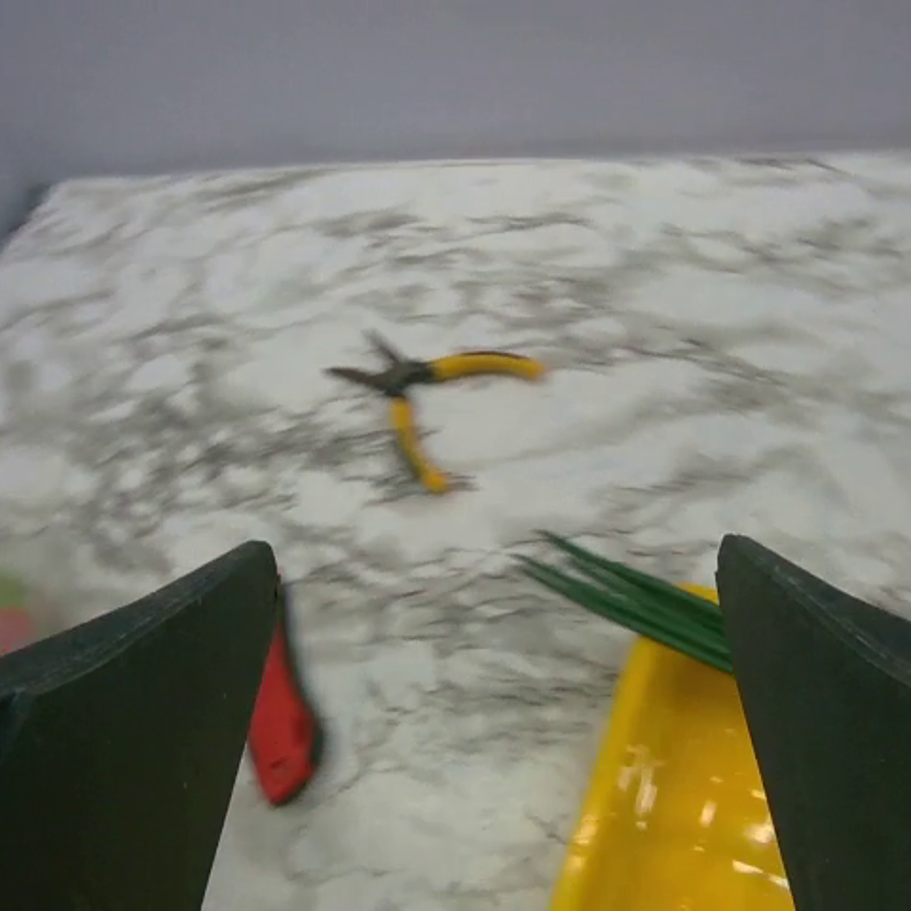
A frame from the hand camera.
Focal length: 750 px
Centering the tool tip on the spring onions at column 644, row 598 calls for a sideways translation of 2.4 in right.
